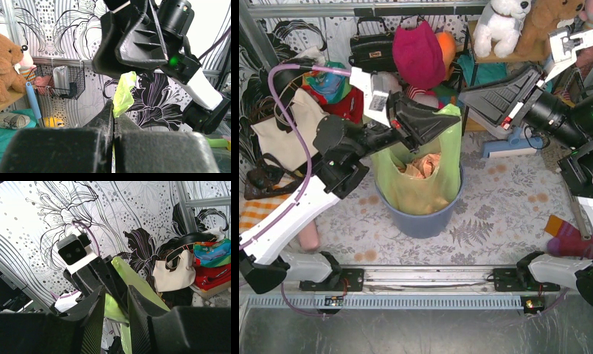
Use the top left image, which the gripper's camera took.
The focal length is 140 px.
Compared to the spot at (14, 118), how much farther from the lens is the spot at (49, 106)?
37.9 cm.
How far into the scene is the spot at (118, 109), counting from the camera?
10.8 cm.
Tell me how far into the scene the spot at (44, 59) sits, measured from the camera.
74.6 cm.
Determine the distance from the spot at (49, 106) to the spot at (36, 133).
95.3 cm.
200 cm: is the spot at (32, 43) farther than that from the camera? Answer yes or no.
No.
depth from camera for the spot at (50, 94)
66.1 cm.
